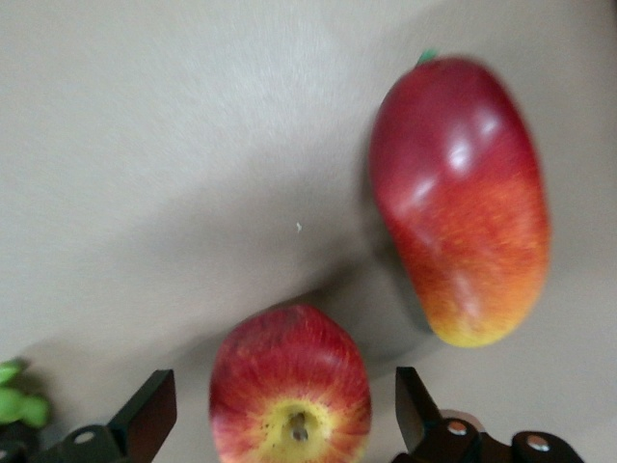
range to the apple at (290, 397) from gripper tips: 0.9 inches
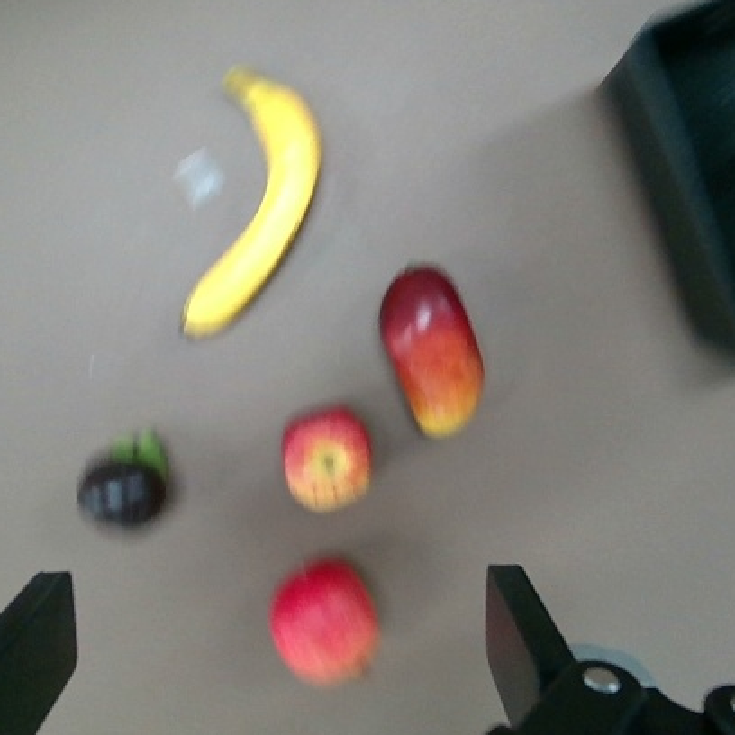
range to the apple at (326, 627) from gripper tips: 13.9 inches
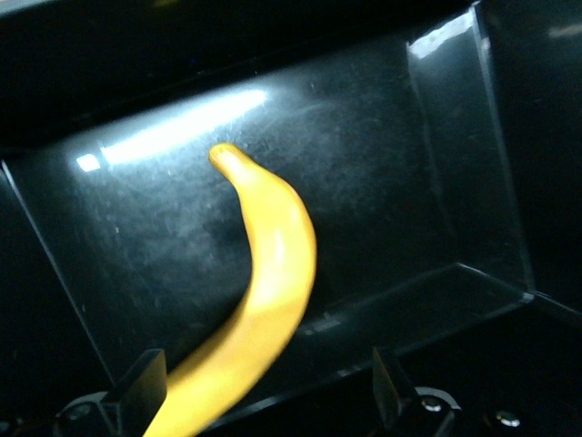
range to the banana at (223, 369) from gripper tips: 2.0 inches
